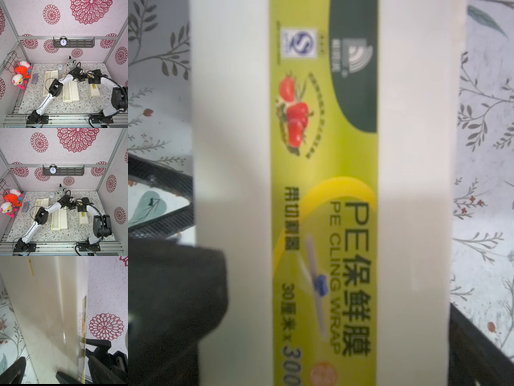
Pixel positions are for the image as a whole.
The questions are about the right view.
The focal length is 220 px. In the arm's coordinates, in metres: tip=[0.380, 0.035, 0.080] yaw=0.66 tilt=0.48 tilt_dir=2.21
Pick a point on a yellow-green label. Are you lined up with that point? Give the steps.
Yellow-green label: at (325, 207)
Going straight down, the gripper lands at: (339, 312)
Error right in the image ≈ -0.005 m
Error up in the image ≈ 0.046 m
Image right, in the arm's axes = (cos(yaw), sin(yaw)) = (cos(0.66), sin(0.66)) = (0.790, 0.613)
Image up, in the arm's axes = (-sin(yaw), cos(yaw)) = (-0.613, 0.790)
Move = error right × image right + error up × image up = -0.005 × (0.790, 0.613) + 0.046 × (-0.613, 0.790) = (-0.032, 0.033) m
Goal = tip + move = (0.380, 0.035) + (-0.032, 0.033) = (0.348, 0.068) m
Length of the move = √((-0.032)² + 0.033²) = 0.046 m
Lined up (within 0.02 m)? 0.046 ≥ 0.02, so no
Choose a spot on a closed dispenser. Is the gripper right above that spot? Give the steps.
Closed dispenser: at (413, 166)
Going straight down, the gripper lands at: (339, 312)
Error right in the image ≈ 0.021 m
Error up in the image ≈ 0.057 m
Image right, in the arm's axes = (cos(yaw), sin(yaw)) = (cos(0.66), sin(0.66)) = (0.790, 0.613)
Image up, in the arm's axes = (-sin(yaw), cos(yaw)) = (-0.613, 0.790)
Move = error right × image right + error up × image up = 0.021 × (0.790, 0.613) + 0.057 × (-0.613, 0.790) = (-0.018, 0.058) m
Goal = tip + move = (0.380, 0.035) + (-0.018, 0.058) = (0.362, 0.093) m
Length of the move = √((-0.018)² + 0.058²) = 0.061 m
Lined up (within 0.02 m)? 0.061 ≥ 0.02, so no
